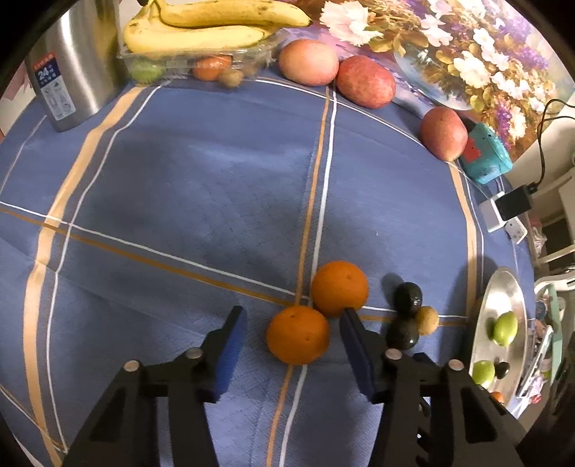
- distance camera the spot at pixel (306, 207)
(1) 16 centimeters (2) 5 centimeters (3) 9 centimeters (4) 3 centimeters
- 1
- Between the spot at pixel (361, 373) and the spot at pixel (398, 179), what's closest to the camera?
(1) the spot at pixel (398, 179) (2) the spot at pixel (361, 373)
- 2
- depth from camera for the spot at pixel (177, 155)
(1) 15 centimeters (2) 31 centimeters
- 1
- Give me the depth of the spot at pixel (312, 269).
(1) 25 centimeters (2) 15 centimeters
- 2
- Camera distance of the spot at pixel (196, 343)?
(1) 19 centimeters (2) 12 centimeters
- 2
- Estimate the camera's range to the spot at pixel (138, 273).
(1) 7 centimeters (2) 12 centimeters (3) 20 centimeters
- 2
